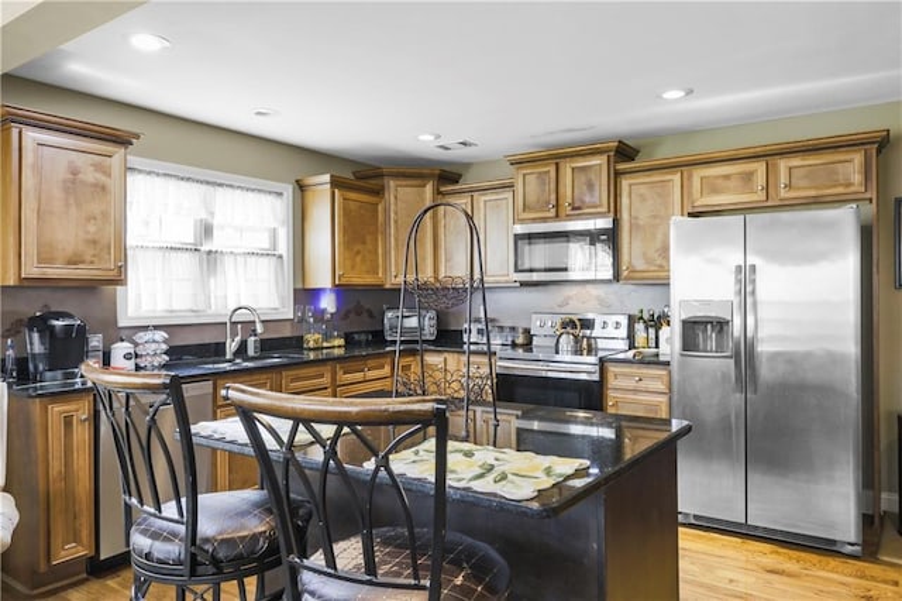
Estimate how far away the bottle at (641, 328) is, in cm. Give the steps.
Edges: (641, 309), (641, 348)
True span ≈ 27.9 cm
Span in pixels = 348 − 309 = 39 px
Focal length ≈ 640 px
Depth = focal length × true span ÷ span in pixels = 640 × 27.9 ÷ 39 = 457.8 cm
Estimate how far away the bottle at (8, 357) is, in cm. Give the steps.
Edges: (9, 338), (9, 382)
True span ≈ 21.8 cm
Span in pixels = 382 − 338 = 44 px
Depth = focal length × true span ÷ span in pixels = 640 × 21.8 ÷ 44 = 317.1 cm
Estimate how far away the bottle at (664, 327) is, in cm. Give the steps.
Edges: (665, 306), (665, 355)
True span ≈ 32.6 cm
Span in pixels = 355 − 306 = 49 px
Depth = focal length × true span ÷ span in pixels = 640 × 32.6 ÷ 49 = 425.8 cm
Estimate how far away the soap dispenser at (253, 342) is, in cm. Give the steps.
Edges: (253, 328), (253, 357)
True span ≈ 19.7 cm
Span in pixels = 357 − 328 = 29 px
Depth = focal length × true span ÷ span in pixels = 640 × 19.7 ÷ 29 = 434.8 cm
